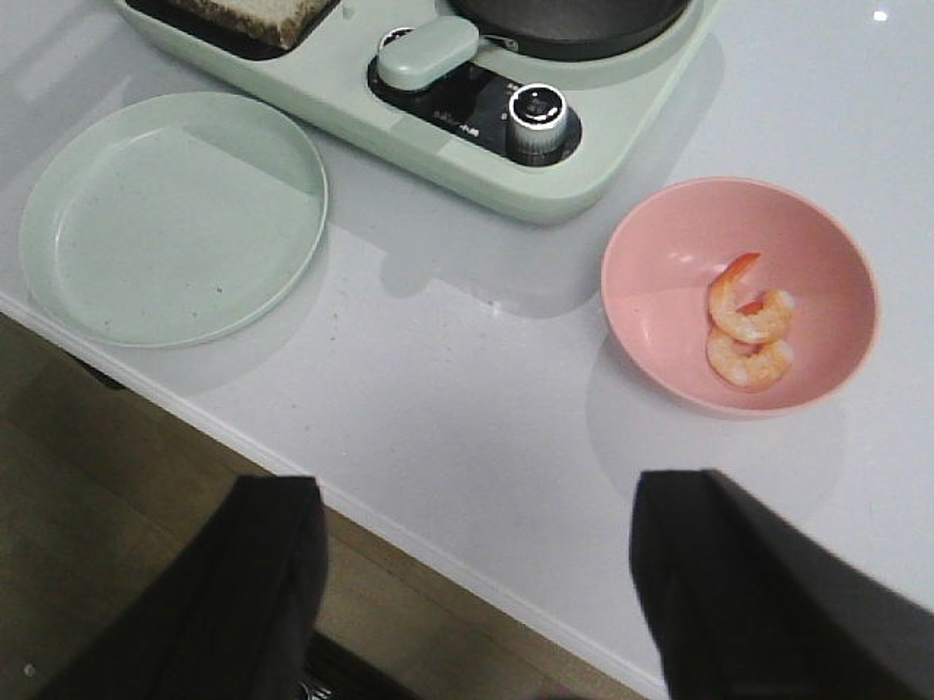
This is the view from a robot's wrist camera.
Q: Report the depth value at the tabletop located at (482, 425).
A: 0.396 m
Q: will need to grip the bowl, how wide is it
A: 0.132 m
Q: Need depth of the bowl from the camera.
A: 0.407 m
